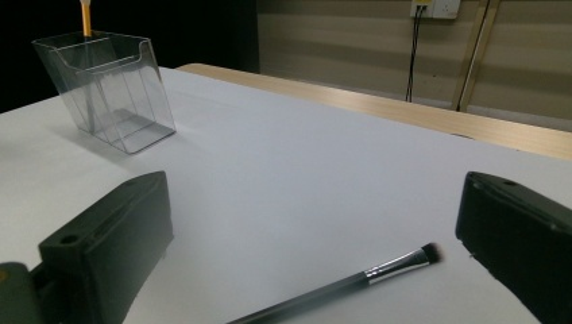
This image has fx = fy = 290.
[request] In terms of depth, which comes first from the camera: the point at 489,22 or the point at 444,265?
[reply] point at 444,265
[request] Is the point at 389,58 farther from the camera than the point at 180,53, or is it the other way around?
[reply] point at 389,58
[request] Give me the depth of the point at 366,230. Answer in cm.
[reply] 19.7
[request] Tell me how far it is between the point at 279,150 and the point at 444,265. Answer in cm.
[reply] 16.6
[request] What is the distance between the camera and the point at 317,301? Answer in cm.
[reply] 15.8
